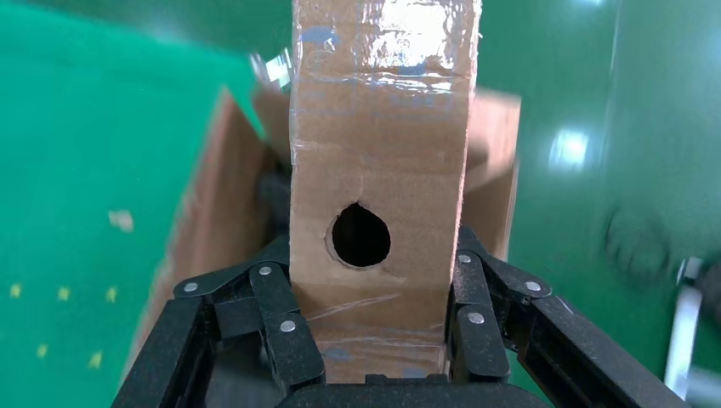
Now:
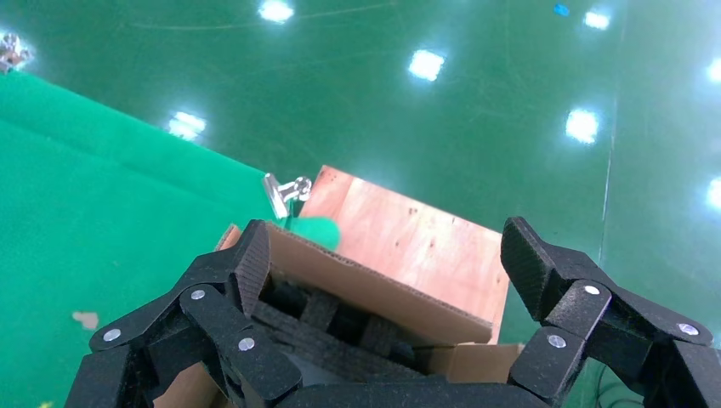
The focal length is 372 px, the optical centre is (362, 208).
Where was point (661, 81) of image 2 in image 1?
out of view
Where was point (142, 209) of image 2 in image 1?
[141, 115]
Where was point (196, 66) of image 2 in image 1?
out of view
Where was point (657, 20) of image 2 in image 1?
out of view
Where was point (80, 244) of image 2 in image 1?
[92, 158]
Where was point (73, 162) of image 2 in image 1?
[58, 79]
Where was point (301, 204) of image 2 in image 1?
hidden
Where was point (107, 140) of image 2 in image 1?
[84, 50]
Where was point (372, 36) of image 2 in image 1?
out of view
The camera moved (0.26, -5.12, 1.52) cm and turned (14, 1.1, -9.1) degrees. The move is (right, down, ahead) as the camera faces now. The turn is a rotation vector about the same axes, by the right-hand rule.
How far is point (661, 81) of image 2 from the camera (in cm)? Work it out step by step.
In image 1: out of view, so can't triangulate
Depth ≈ 68.6 cm
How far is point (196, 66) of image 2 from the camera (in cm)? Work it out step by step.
In image 1: out of view, so can't triangulate
Depth ≈ 58.6 cm
